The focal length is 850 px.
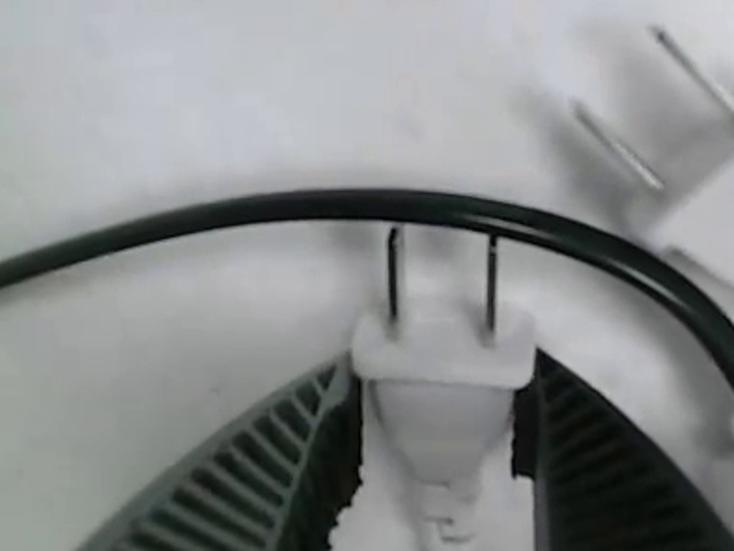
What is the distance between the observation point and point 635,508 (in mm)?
97

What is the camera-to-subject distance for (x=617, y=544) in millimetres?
93

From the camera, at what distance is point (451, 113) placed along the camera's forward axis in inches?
5.09

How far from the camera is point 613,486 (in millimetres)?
100

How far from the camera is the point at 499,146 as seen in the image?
5.15 inches

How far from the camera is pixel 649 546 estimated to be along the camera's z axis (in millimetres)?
92

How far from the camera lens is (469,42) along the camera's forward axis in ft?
0.408
